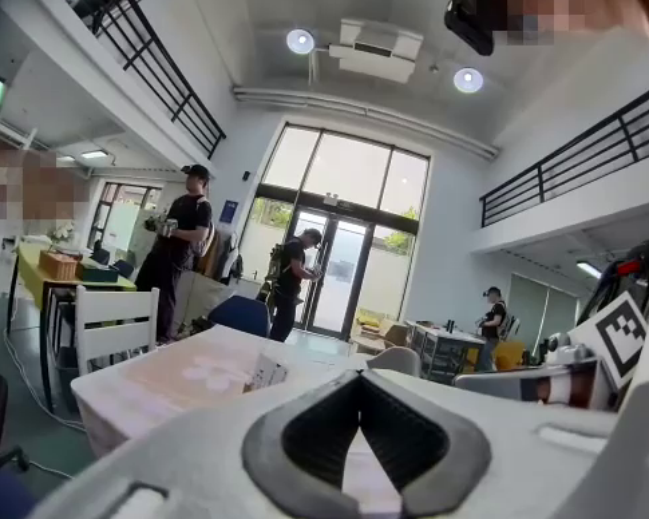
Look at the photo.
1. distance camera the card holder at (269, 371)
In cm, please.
Looks like 40.4 cm.
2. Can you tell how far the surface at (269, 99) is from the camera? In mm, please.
4030 mm or so.
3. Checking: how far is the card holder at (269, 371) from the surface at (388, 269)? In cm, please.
Estimated: 376.5 cm.
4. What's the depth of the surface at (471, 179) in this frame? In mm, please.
The camera is 3649 mm from the surface at (471, 179).
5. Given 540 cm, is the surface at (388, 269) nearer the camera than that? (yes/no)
yes
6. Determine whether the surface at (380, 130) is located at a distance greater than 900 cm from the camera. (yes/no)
no
